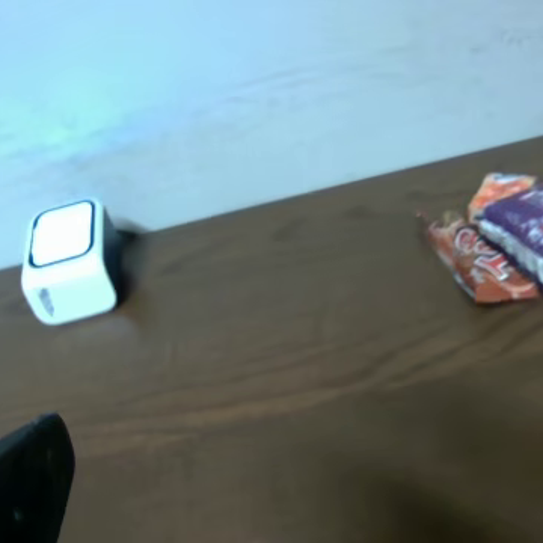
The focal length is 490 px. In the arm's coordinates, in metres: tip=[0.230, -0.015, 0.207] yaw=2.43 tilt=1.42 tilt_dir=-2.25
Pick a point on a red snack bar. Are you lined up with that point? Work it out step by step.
Red snack bar: at (480, 258)
Spot straight below the gripper: below the image
Offset right in the image ≈ 0.118 m
Offset up in the image ≈ 0.301 m
Image right, in the arm's axes = (cos(yaw), sin(yaw)) = (cos(2.43), sin(2.43)) = (-0.757, 0.653)
Image up, in the arm's axes = (-sin(yaw), cos(yaw)) = (-0.653, -0.757)
Move = offset right × image right + offset up × image up = 0.118 × (-0.757, 0.653) + 0.301 × (-0.653, -0.757) = (-0.286, -0.151) m
New position = tip + move = (0.230, -0.015) + (-0.286, -0.151) = (-0.056, -0.166) m
Distance to move = √((-0.286)² + (-0.151)²) = 0.323 m
Lined up (within 0.02 m)? 0.323 ≥ 0.02, so no
